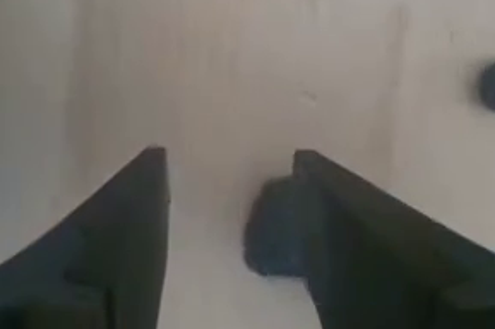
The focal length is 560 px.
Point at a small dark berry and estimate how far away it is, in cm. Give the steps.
Pixel: (271, 233)
Edge pixels: (269, 181), (275, 277)
Span in the image = sqrt((275 - 269)**2 + (277 - 181)**2) = 96 px
Physical span ~ 2.6 cm
Depth = focal length * physical span / span in the image = 560 * 2.6 / 96 = 15.2 cm
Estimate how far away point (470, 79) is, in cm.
15.5
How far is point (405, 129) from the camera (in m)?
0.16
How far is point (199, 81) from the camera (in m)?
0.16
